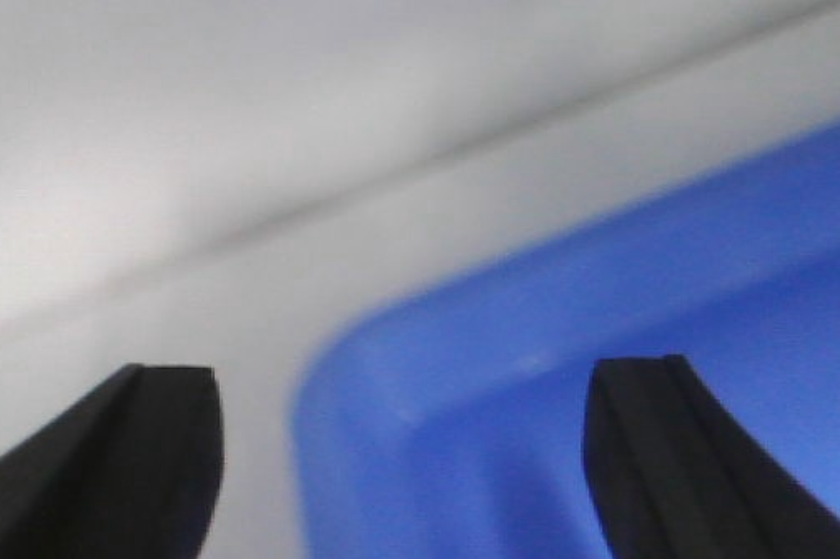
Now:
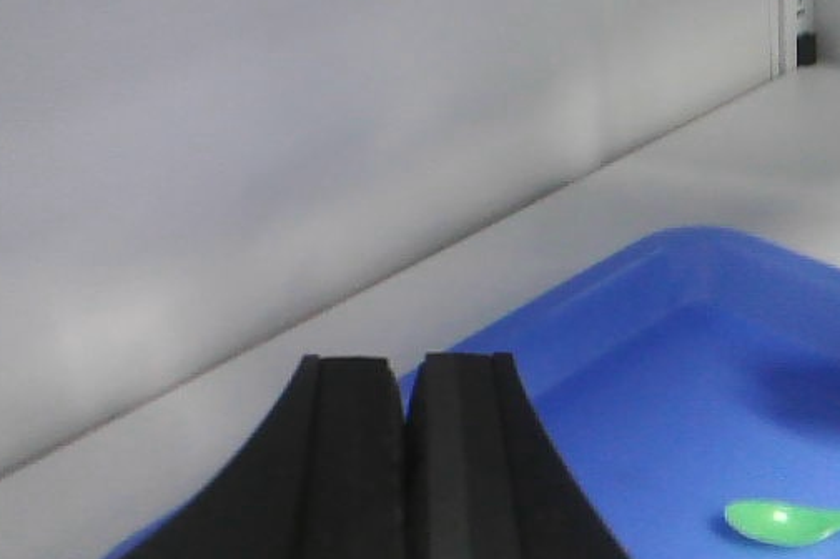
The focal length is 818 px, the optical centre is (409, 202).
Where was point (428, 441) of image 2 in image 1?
on the gripper
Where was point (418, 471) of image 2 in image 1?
on the gripper
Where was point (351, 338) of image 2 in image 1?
[631, 136]
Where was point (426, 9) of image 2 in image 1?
out of view
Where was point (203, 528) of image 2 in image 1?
on the gripper
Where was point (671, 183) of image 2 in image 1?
out of view
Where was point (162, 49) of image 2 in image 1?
out of view
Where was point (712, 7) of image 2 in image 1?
out of view
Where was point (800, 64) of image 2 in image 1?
out of view
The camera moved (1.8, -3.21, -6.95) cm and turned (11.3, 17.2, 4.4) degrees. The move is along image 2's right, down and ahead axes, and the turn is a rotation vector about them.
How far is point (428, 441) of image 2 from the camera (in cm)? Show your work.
In image 1: it moves with the camera, so can't triangulate
Depth ≈ 9.2 cm
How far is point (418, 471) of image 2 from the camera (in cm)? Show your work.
In image 1: it moves with the camera, so can't triangulate
Depth ≈ 8.8 cm
